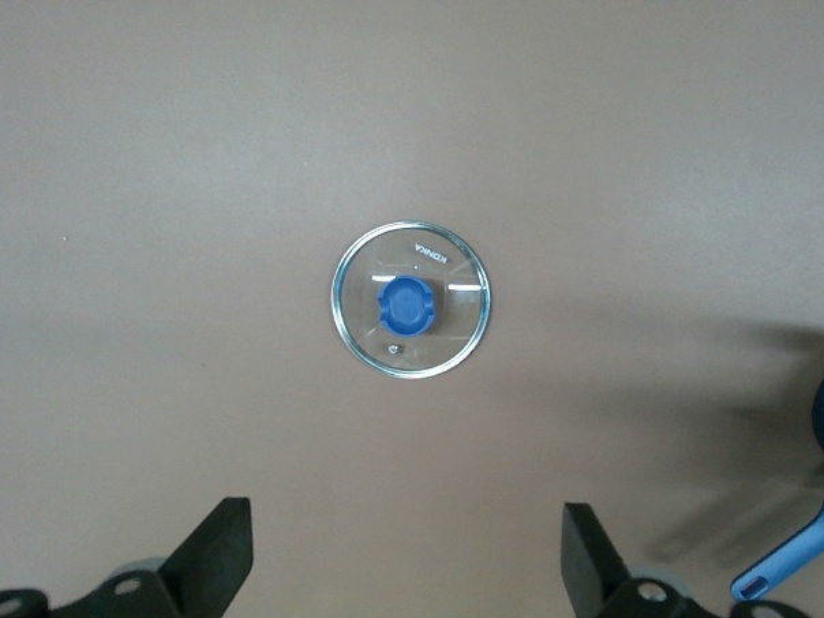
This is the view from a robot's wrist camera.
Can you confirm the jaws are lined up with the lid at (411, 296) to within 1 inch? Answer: No
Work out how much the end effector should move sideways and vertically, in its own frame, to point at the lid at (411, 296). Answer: It's 1.9 centimeters left and 6.6 centimeters up in the gripper's frame.
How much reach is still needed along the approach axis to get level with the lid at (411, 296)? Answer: 36.5 centimeters or so.
